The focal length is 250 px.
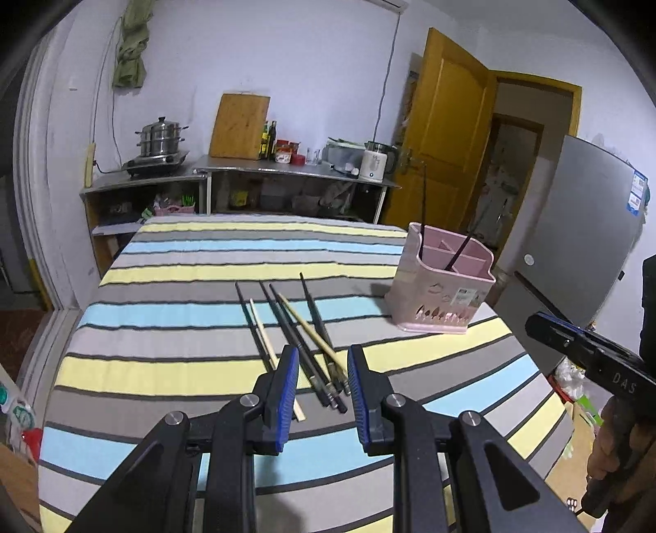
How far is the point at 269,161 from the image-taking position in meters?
1.382

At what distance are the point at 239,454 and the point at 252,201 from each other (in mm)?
1646

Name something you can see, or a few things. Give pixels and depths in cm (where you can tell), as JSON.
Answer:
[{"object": "metal counter", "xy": [287, 170], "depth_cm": 120.5}, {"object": "kettle", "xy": [375, 162], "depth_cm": 129.5}, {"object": "grey fridge", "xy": [582, 230]}, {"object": "pink divided holder", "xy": [443, 283], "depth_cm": 32.8}, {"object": "striped tablecloth", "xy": [172, 369], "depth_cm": 23.6}, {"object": "steel pot", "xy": [162, 137], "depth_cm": 93.7}]

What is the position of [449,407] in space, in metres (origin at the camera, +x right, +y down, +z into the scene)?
(0.156, 0.151, 0.260)

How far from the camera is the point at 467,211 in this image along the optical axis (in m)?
2.958

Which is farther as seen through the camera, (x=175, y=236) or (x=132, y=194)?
(x=132, y=194)

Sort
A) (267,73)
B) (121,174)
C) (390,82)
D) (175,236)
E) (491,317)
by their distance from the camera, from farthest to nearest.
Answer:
1. (390,82)
2. (267,73)
3. (121,174)
4. (175,236)
5. (491,317)

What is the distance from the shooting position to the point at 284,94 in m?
1.268

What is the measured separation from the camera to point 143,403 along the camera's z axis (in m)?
0.190

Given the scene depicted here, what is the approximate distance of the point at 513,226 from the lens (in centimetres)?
234.8

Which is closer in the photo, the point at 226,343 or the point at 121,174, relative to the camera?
the point at 226,343

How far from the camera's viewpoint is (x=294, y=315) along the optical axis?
1.155 feet

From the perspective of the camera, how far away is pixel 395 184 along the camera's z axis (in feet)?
4.714

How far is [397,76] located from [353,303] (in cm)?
192.9

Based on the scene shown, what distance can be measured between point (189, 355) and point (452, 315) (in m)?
0.383

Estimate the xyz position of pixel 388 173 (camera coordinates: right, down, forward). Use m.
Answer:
(0.374, -0.671, 1.356)

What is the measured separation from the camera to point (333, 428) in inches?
8.92

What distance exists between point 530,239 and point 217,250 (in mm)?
1270
